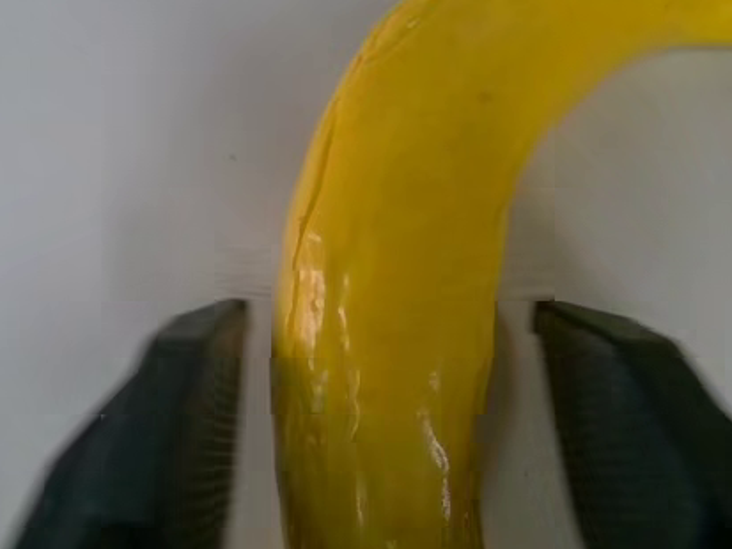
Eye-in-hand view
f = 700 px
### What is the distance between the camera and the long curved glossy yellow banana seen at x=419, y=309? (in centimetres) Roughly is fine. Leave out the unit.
8

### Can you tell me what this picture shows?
A glossy yellow, curved object that looks like a banana lies on a pale surface, with a dark gripper finger on either side of it.

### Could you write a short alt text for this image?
Close-up of a shiny yellow banana-like object between two dark gripper fingers on a pale surface.

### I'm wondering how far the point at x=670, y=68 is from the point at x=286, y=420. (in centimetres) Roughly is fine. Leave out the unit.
9

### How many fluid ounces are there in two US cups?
Two US cups make 16 US fluid ounces.

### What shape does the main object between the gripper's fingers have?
It is a long, rounded form that curves over to the right at the top.

